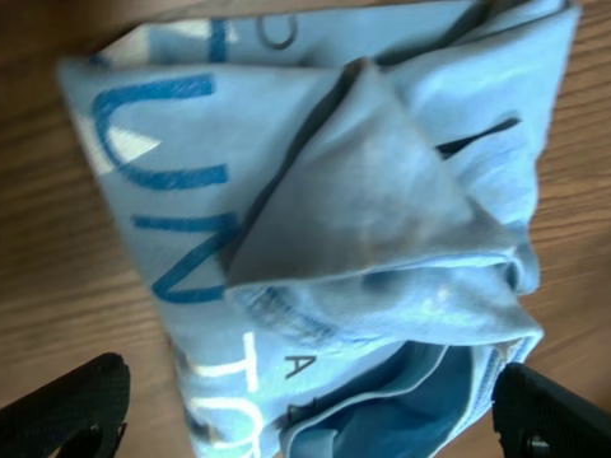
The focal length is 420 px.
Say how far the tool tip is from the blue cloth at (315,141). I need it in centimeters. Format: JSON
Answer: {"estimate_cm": 6.5}
